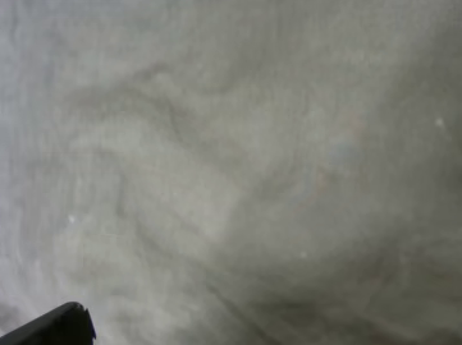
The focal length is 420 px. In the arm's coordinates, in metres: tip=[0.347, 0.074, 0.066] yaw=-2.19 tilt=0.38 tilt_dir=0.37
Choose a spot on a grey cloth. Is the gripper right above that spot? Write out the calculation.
Grey cloth: at (289, 150)
Spot straight below the gripper: (345, 223)
Error right in the image ≈ -0.024 m
Error up in the image ≈ 0.028 m
Image right, in the arm's axes = (cos(yaw), sin(yaw)) = (cos(-2.19), sin(-2.19)) = (-0.580, -0.814)
Image up, in the arm's axes = (-sin(yaw), cos(yaw)) = (0.814, -0.580)
Move = error right × image right + error up × image up = -0.024 × (-0.580, -0.814) + 0.028 × (0.814, -0.580) = (0.037, 0.003) m
New position = tip + move = (0.347, 0.074) + (0.037, 0.003) = (0.384, 0.077) m
Length of the move = √(0.037² + 0.003²) = 0.037 m
Lined up (within 0.02 m)? 0.037 ≥ 0.02, so no
